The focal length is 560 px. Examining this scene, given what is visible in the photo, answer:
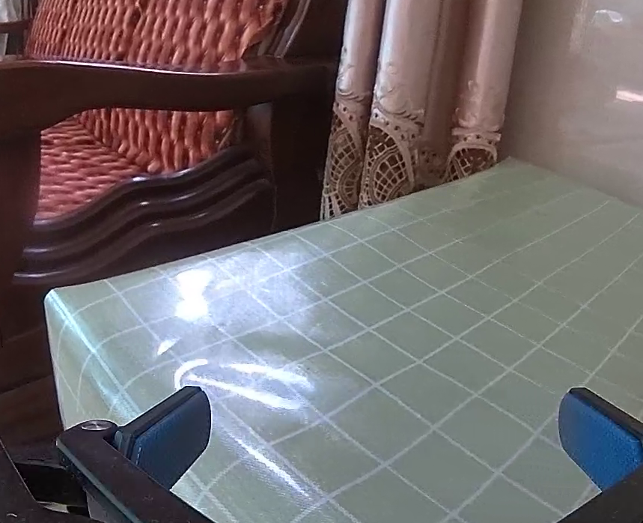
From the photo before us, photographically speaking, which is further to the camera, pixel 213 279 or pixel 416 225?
pixel 416 225

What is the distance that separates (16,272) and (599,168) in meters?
0.65

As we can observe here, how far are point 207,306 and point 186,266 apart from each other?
4.6 centimetres

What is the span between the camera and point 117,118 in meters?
1.02

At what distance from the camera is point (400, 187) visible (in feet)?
2.06

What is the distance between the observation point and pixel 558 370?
27.2 centimetres

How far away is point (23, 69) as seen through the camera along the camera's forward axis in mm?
449

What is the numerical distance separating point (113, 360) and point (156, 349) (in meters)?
0.02

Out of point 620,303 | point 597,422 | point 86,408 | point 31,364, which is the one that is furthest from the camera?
point 31,364

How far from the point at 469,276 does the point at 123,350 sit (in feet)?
0.72

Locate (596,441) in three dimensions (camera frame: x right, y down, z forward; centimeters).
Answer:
(5.9, 3.9, 10.6)

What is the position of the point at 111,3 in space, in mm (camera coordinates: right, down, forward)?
(-478, -563, 1087)

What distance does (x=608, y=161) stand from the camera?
22.20 inches

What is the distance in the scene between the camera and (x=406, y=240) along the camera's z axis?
0.39m

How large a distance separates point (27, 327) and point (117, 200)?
0.611 feet

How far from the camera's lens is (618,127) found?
54.5 cm

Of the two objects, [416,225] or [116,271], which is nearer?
[416,225]

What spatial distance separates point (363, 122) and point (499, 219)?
0.823 ft

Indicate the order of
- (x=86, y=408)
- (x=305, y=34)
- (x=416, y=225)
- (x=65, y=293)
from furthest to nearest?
(x=305, y=34), (x=416, y=225), (x=65, y=293), (x=86, y=408)

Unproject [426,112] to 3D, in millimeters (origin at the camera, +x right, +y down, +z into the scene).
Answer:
(117, -170, 615)

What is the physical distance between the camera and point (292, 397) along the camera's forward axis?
24.5 centimetres

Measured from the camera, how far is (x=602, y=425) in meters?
0.10

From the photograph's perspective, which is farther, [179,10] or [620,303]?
[179,10]
